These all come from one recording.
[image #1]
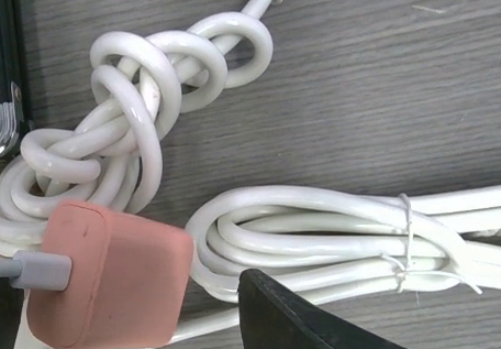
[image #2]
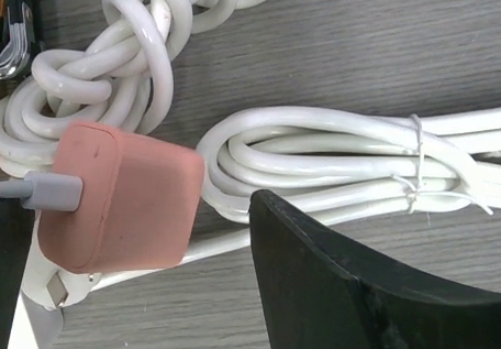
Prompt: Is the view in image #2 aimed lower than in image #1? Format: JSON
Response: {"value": "yes"}

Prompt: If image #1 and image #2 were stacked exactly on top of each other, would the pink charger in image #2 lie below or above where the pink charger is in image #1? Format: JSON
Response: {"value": "above"}

